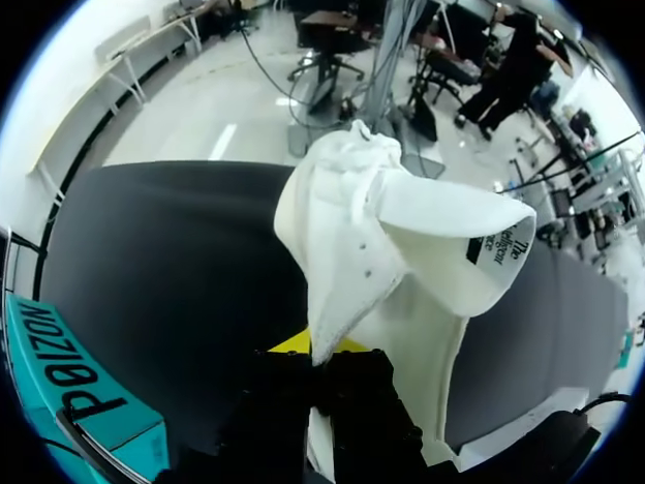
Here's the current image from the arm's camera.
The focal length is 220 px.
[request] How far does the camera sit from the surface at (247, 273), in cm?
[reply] About 23.0 cm
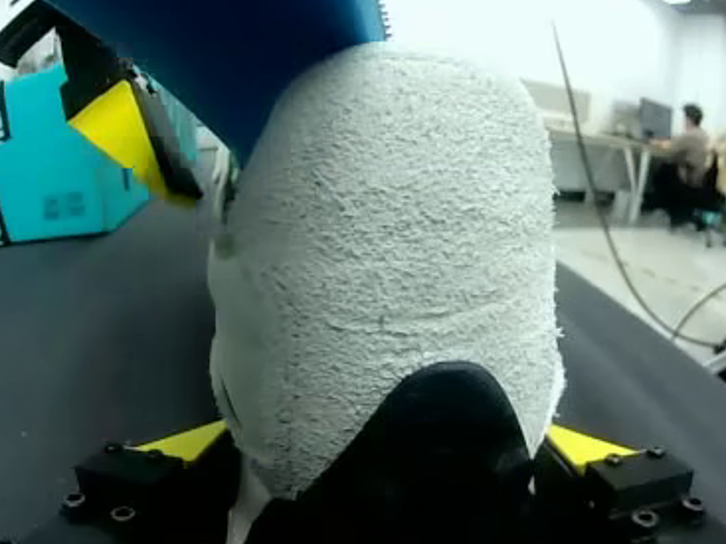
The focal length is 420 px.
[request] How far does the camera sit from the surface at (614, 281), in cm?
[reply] About 207.9 cm
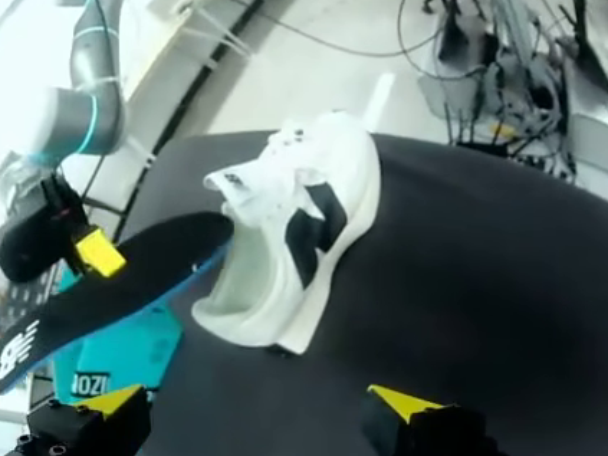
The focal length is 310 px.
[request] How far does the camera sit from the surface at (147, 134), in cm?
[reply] About 275.2 cm
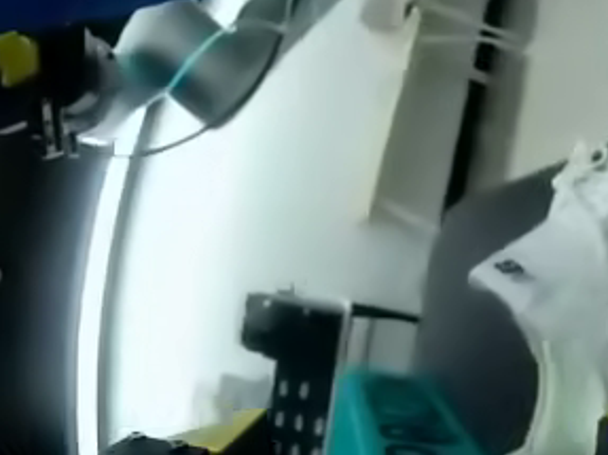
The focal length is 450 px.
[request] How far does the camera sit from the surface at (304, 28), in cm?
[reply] About 56.9 cm
